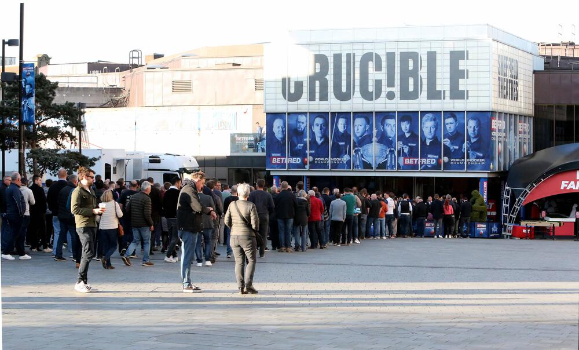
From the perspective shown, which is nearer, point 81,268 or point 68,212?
point 81,268

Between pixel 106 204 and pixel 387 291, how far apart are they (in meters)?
5.72

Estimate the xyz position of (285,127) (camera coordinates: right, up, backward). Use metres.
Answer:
(-0.22, 2.35, -40.97)

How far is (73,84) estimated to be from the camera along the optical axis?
66.1 m

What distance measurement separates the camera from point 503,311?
11383 millimetres

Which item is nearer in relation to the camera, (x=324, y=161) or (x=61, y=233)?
(x=61, y=233)

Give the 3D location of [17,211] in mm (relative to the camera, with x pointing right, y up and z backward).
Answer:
(-5736, -774, -17328)

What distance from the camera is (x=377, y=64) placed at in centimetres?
3944

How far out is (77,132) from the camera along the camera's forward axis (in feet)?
172

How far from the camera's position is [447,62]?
38531 mm

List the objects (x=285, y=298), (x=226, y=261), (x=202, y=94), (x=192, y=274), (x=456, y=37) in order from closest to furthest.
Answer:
(x=285, y=298)
(x=192, y=274)
(x=226, y=261)
(x=456, y=37)
(x=202, y=94)

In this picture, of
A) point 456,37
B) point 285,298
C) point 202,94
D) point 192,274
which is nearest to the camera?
point 285,298

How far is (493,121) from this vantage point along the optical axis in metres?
38.4

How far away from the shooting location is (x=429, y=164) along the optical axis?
3878cm

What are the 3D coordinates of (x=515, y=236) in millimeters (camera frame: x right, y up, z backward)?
(9069, -2456, -33094)

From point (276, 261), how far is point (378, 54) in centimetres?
2245

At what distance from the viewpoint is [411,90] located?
3906 cm

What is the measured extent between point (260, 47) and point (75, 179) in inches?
1932

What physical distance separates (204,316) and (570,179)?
81.6 feet

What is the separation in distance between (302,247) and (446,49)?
19.4 metres

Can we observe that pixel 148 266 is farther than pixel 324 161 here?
No

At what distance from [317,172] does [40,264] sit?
24.8 meters

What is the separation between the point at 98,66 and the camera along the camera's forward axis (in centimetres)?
7631
